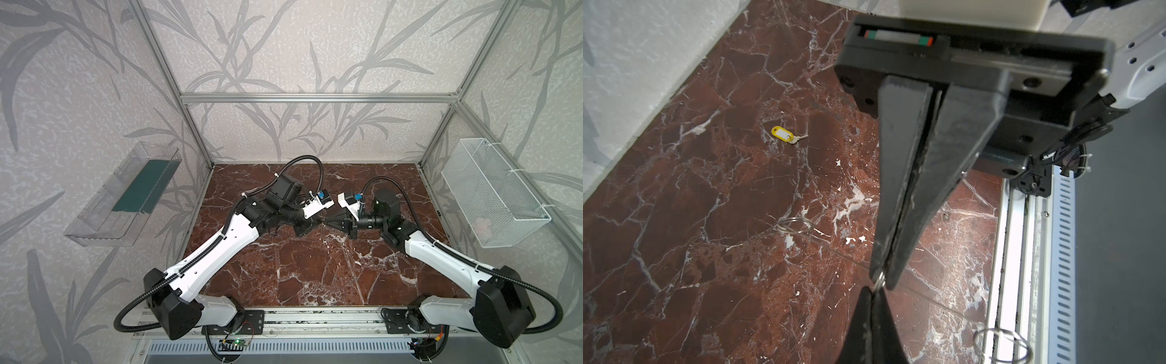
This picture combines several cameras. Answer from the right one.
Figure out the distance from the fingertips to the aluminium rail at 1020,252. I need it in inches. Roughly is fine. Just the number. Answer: 14
